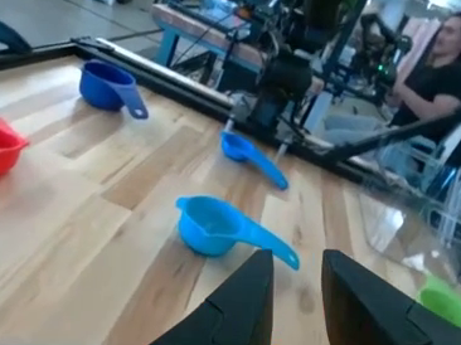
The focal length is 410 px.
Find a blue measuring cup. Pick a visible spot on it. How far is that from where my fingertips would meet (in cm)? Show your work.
Where the fingertips would meet: at (302, 269), depth ≈ 11.0 cm
Blue measuring cup: at (108, 90), depth ≈ 56.9 cm
Ahead = object depth - fingertip depth = 56.9 - 11.0 = 45.9 cm
Right of the fingertips ≈ -22.8 cm
Down from the fingertips ≈ -17.1 cm
Total distance = √(ahead² + right² + down²) = √(45.9² + (-22.8)² + (-17.1)²) = 54.0 cm
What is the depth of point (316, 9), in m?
0.616
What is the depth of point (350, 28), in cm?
170.8
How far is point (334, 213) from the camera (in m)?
0.623
